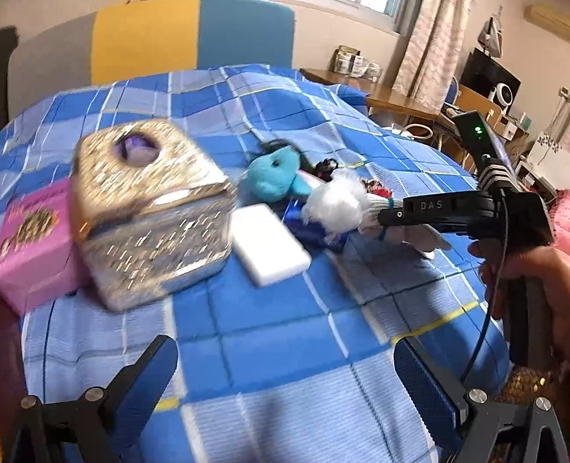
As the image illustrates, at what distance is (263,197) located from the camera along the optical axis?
0.322 meters

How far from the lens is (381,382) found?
0.618 feet

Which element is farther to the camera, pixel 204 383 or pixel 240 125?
pixel 240 125

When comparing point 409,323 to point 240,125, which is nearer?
point 409,323

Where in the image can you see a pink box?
(34, 251)

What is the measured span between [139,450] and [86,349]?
0.312 feet

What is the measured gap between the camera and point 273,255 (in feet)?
0.848

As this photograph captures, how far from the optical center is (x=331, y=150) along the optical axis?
19.98 inches

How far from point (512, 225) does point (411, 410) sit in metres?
0.167

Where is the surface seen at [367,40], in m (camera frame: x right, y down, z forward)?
(0.483, -1.155, 1.255)

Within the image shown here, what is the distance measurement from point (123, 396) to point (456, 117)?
0.280 metres

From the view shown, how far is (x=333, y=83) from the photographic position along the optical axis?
1024mm

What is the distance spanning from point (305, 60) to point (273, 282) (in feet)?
4.611

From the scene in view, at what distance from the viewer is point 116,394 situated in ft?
0.199

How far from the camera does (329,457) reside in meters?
0.137

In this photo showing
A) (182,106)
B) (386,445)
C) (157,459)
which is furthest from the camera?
(182,106)

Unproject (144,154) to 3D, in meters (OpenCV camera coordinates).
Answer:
(-0.114, -0.066, 0.193)

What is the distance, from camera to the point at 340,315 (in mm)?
237
